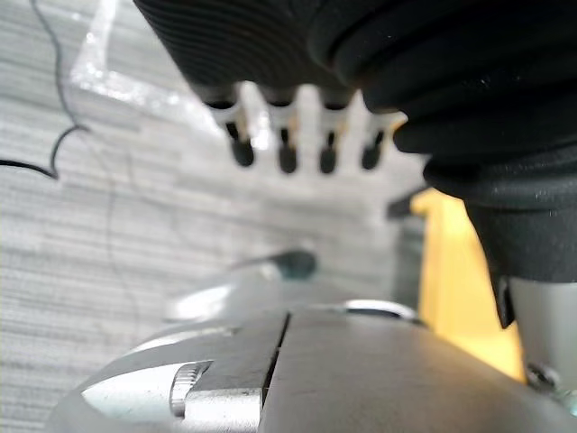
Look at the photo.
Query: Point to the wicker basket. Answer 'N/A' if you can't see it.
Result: N/A
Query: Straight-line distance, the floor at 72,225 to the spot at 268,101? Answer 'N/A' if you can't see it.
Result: 0.494 m
